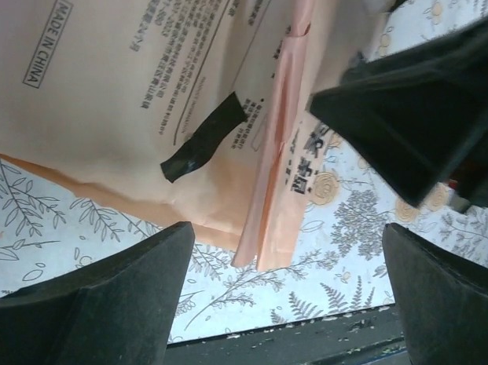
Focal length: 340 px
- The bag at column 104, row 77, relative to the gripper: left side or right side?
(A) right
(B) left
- B
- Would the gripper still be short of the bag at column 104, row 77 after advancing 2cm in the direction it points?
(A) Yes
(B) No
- A
